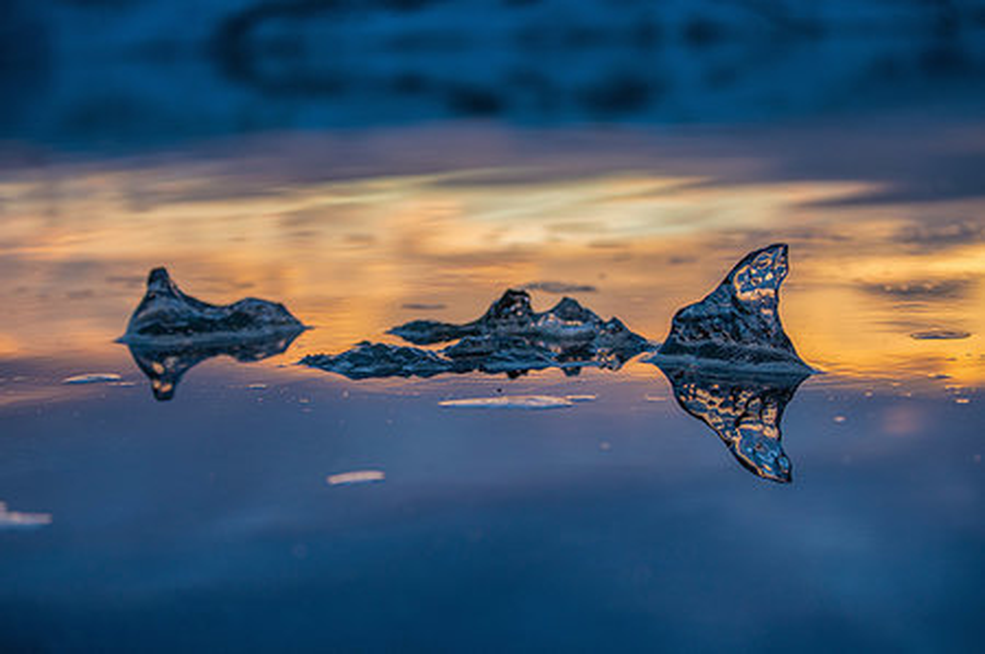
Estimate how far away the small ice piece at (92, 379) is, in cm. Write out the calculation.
Edges: (63, 380), (122, 377)
Actual span ≈ 23.0 cm
Span in the image = √((122 - 63)² + (380 - 377)²) = 59 px
Focal length ≈ 1210 px
Distance = focal length × actual span / span in the image = 1210 × 23.0 / 59 = 471.7 cm
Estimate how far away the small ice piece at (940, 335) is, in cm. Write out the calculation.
Edges: (910, 335), (971, 335)
Actual span ≈ 25.9 cm
Span in the image = 971 - 910 = 61 px
Distance = focal length × actual span / span in the image = 1210 × 25.9 / 61 = 513.8 cm
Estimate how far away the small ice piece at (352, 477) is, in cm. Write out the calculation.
Edges: (326, 480), (385, 474)
Actual span ≈ 16.1 cm
Span in the image = √((385 - 326)² + (480 - 474)²) = 59 px
Distance = focal length × actual span / span in the image = 1210 × 16.1 / 59 = 330.2 cm
